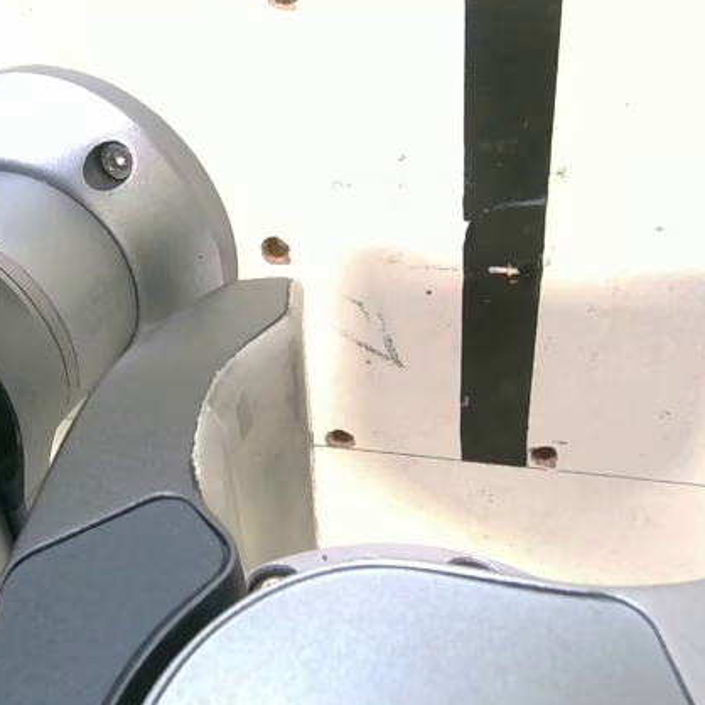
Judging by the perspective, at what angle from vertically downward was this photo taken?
36 degrees.

